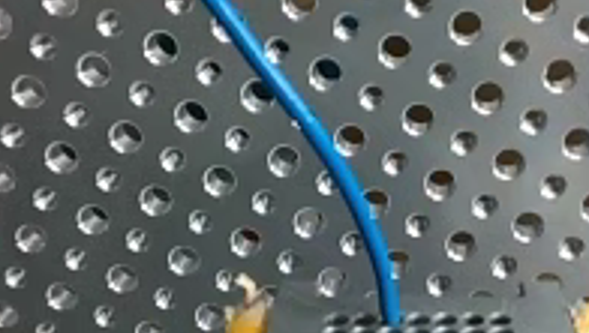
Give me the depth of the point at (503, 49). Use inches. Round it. about 9 inches
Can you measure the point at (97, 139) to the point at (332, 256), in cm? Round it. about 7 centimetres
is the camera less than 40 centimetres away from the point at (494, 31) yes
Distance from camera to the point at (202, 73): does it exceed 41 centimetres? no
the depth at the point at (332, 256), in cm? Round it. about 27 centimetres
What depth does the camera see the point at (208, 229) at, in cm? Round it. about 27 centimetres
